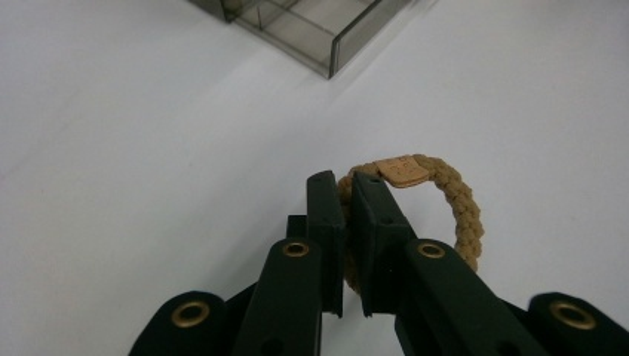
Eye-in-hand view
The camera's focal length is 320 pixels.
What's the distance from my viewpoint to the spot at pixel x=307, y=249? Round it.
0.07 m from the camera.
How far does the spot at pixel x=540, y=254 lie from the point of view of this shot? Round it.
The depth is 0.16 m.
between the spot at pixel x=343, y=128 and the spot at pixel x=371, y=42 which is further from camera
The farther one is the spot at pixel x=371, y=42.
